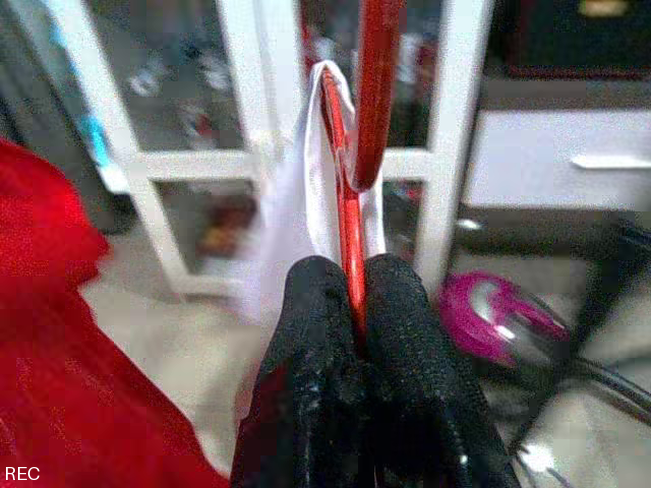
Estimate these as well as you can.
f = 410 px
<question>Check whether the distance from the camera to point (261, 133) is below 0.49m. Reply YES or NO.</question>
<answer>NO</answer>
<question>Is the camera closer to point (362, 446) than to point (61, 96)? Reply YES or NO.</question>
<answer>YES</answer>
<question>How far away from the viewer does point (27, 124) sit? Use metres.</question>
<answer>1.019m</answer>
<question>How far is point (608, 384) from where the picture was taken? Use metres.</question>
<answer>0.814m</answer>
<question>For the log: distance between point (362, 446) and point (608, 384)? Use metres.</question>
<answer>0.963m</answer>
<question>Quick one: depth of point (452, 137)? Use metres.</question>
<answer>0.716m</answer>
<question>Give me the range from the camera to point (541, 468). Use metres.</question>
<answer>0.762m</answer>
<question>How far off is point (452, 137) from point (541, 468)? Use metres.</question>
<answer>0.628m</answer>
